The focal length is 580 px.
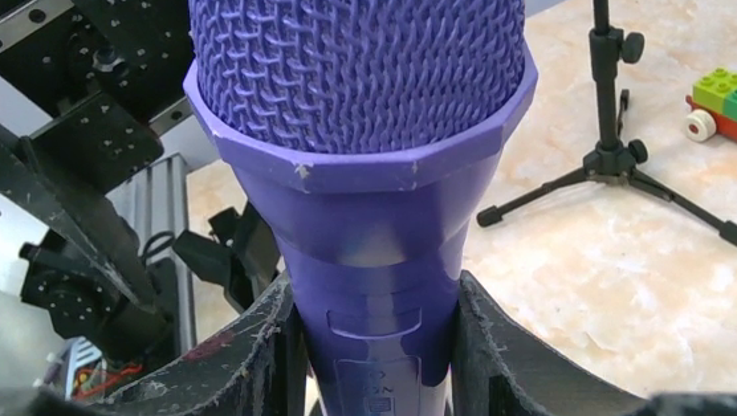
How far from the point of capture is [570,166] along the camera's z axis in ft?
1.76

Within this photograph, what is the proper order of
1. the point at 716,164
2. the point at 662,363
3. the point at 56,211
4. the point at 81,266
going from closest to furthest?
the point at 56,211 → the point at 662,363 → the point at 81,266 → the point at 716,164

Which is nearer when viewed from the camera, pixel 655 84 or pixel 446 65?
pixel 446 65

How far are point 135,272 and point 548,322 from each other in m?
0.30

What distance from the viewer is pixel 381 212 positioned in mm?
86

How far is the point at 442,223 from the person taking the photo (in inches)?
3.61

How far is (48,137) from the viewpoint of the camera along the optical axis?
0.26 metres

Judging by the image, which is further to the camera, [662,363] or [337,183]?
[662,363]

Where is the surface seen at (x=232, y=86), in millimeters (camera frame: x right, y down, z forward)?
(-19, -17, 81)

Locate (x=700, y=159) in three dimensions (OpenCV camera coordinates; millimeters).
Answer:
(295, -43, 490)

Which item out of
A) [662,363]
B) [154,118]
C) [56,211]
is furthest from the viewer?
[662,363]

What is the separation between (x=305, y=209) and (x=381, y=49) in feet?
0.09

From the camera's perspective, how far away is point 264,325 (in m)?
0.10

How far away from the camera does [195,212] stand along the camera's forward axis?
690 millimetres

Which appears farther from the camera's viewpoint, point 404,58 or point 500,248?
point 500,248

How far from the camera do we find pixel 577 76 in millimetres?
631

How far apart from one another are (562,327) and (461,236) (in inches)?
14.06

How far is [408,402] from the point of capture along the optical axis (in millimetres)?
127

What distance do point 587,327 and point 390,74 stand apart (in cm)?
39.4

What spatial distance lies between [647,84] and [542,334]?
1.041 feet

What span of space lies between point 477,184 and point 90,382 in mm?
547

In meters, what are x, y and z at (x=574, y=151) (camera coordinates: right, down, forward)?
(0.201, -0.055, 0.549)

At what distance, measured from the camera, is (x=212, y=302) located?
57.4 centimetres
